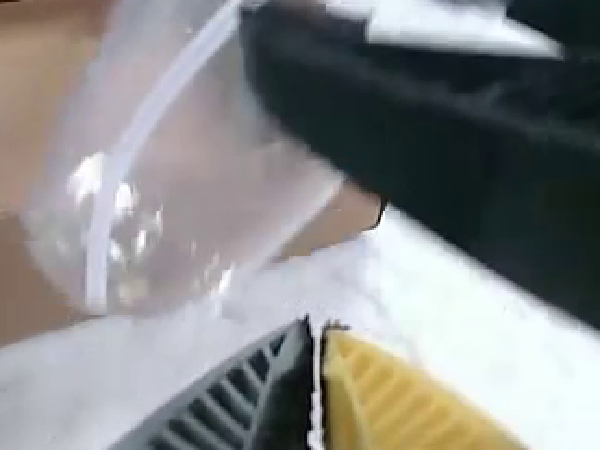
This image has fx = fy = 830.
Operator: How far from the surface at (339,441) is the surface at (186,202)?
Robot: 0.039 m
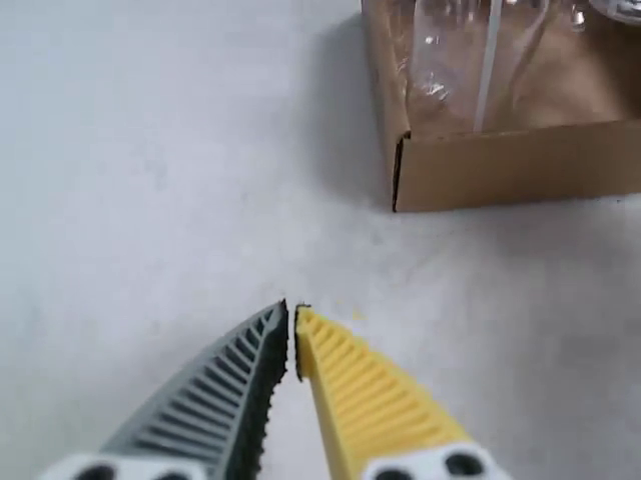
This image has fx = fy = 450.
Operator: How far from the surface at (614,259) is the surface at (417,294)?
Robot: 0.083 m
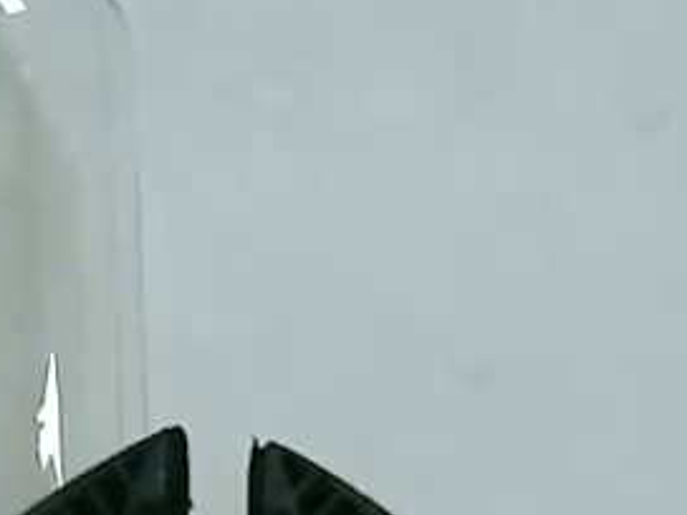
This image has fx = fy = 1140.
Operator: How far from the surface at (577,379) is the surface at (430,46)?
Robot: 0.076 m
